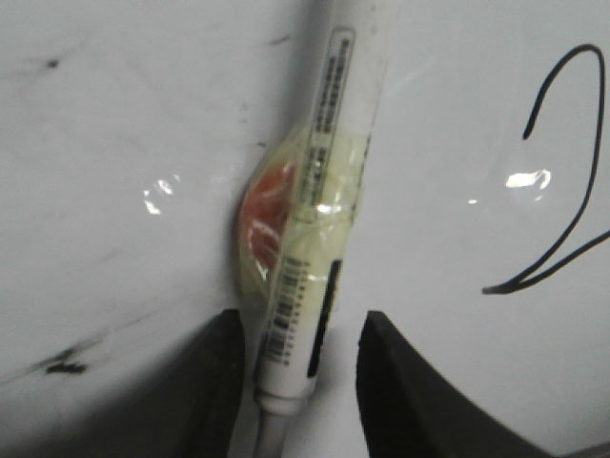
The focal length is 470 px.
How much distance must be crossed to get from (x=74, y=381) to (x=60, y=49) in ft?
0.24

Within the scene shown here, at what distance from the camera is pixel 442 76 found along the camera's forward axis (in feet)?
0.44

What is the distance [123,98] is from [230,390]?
7.0 cm

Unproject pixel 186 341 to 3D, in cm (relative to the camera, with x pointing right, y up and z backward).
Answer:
(-2.9, -3.2, -11.4)

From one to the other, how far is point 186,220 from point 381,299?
0.191ft

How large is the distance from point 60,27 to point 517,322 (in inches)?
5.90

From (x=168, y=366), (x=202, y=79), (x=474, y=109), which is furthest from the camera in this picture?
(x=474, y=109)

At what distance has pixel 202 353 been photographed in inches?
3.56

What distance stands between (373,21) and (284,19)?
0.02m

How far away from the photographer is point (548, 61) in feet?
0.48

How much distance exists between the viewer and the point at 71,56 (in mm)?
100

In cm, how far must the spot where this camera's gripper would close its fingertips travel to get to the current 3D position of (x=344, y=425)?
3.2

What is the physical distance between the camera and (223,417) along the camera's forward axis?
0.342ft

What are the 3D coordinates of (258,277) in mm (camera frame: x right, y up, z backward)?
(-11, -16, -111)

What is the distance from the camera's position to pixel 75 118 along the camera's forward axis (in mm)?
101

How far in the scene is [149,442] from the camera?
63 millimetres

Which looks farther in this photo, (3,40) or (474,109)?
(474,109)

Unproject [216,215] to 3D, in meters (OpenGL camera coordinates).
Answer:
(-0.021, -0.001, -0.113)

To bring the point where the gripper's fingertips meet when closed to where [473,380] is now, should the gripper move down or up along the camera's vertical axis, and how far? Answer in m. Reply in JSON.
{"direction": "down", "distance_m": 0.020}

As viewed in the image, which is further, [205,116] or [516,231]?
[516,231]

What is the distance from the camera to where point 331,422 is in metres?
0.13

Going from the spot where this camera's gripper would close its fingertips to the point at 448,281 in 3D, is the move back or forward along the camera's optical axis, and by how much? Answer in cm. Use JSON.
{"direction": "forward", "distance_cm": 2.3}

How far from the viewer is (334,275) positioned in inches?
3.99

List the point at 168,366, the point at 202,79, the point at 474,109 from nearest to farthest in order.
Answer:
the point at 168,366, the point at 202,79, the point at 474,109

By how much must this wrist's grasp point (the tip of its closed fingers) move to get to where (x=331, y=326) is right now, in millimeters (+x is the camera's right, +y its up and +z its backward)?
(7, 1, -11)
